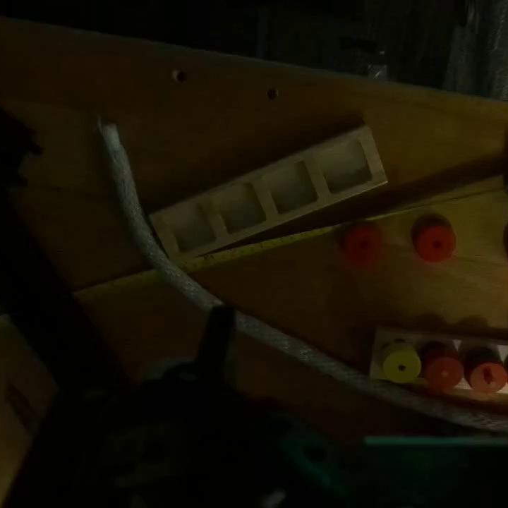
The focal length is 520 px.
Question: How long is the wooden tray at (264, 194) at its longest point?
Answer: Roughly 212 millimetres.

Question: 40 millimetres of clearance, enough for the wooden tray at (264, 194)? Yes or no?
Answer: No.

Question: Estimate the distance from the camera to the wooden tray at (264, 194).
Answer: About 465 millimetres from the camera.

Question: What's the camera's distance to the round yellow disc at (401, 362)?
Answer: 492 millimetres from the camera.

